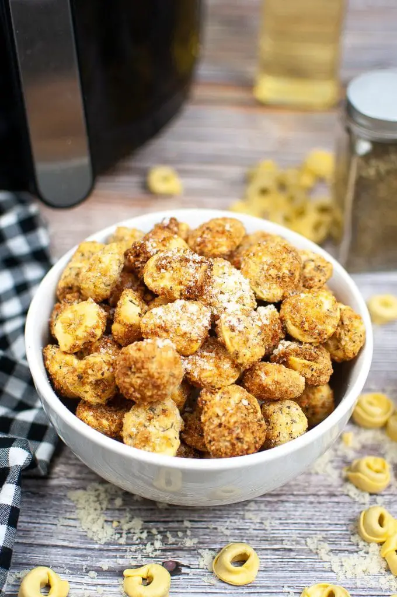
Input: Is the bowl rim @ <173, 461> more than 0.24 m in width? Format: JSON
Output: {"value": false}
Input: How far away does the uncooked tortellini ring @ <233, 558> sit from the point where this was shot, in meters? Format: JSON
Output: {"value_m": 0.504}
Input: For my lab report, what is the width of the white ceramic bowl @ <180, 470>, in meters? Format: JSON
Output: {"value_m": 0.136}
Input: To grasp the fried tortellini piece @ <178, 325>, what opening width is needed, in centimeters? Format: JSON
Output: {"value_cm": 3.0}
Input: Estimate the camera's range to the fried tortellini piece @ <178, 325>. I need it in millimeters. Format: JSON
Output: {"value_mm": 467}
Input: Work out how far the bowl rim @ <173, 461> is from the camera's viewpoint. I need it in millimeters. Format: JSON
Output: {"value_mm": 452}
